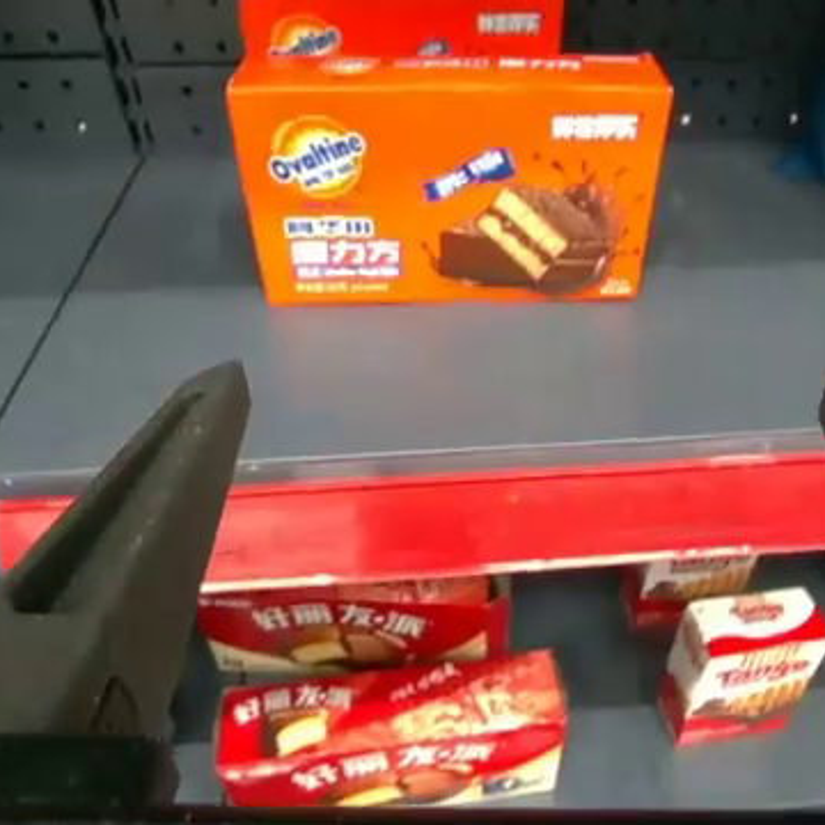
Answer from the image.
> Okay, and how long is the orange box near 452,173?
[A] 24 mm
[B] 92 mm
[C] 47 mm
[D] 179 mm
[D]
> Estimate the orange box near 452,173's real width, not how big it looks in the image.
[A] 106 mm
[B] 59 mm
[A]
